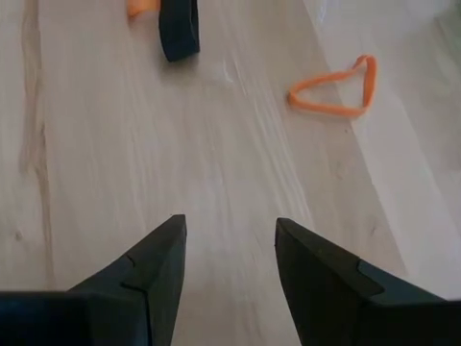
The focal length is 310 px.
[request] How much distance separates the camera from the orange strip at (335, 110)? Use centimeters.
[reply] 20.5 centimeters
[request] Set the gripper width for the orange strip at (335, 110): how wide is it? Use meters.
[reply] 0.033 meters
